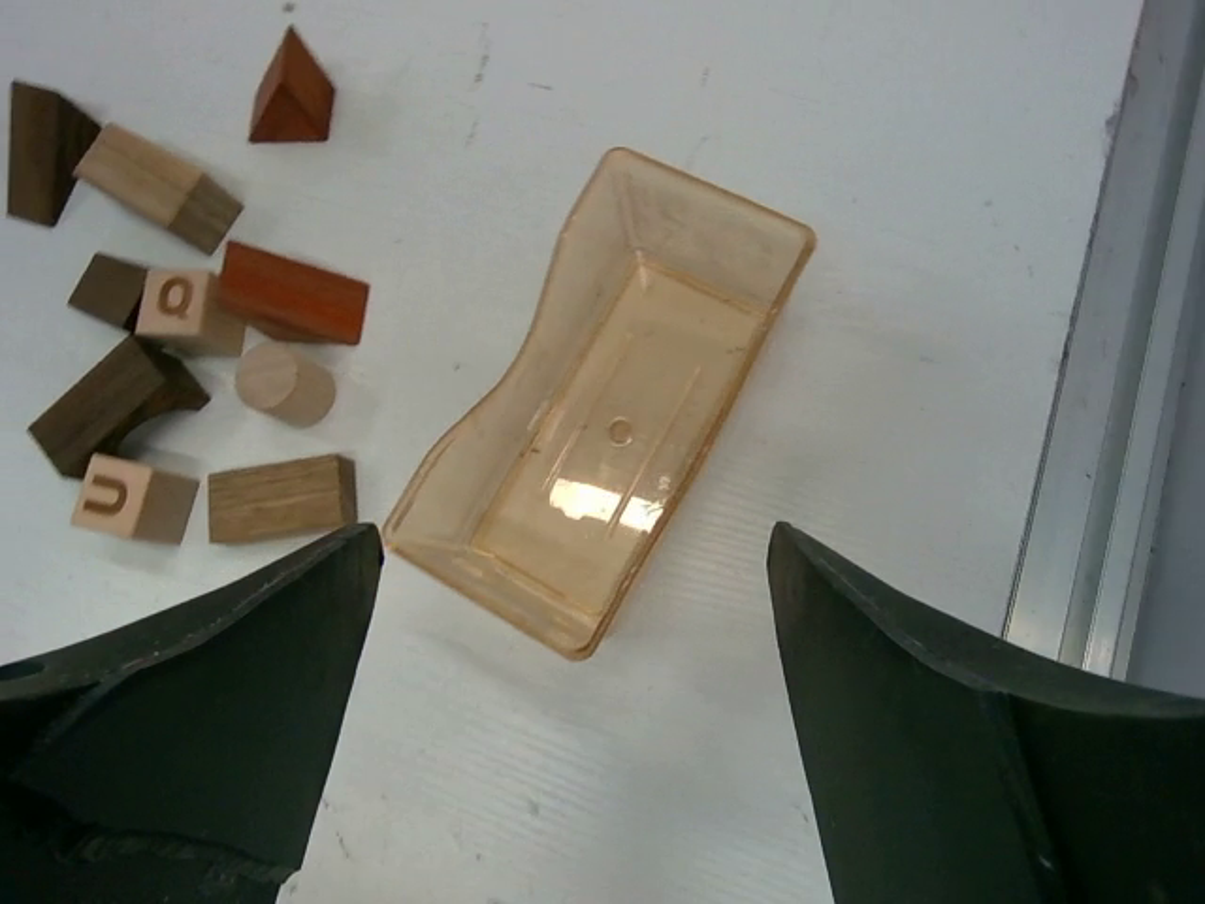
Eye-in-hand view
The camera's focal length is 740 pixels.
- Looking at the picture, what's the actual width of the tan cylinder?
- 0.027 m
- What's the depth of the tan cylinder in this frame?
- 0.296 m
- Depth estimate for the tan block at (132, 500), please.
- 0.295 m
